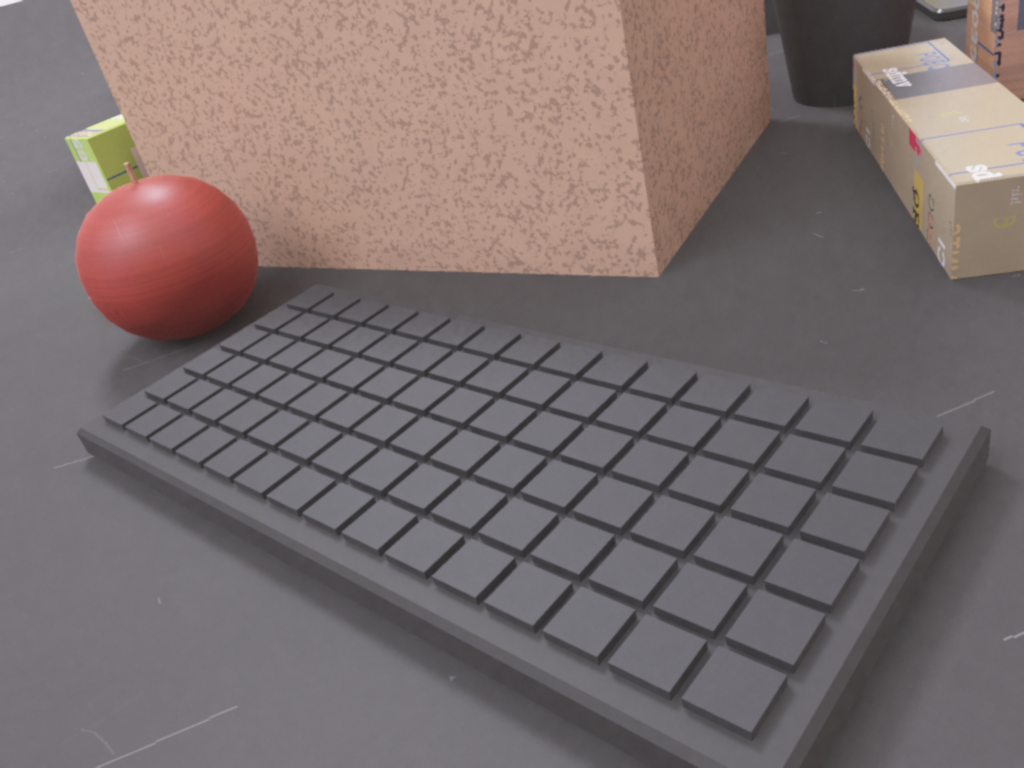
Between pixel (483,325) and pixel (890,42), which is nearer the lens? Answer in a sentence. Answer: Depth-wise, of pixel (890,42) and pixel (483,325), the nearer is pixel (483,325).
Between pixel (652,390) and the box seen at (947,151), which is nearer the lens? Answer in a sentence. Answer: Depth-wise, of the box seen at (947,151) and pixel (652,390), the nearer is pixel (652,390).
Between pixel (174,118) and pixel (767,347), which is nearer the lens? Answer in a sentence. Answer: Depth-wise, of pixel (767,347) and pixel (174,118), the nearer is pixel (767,347).
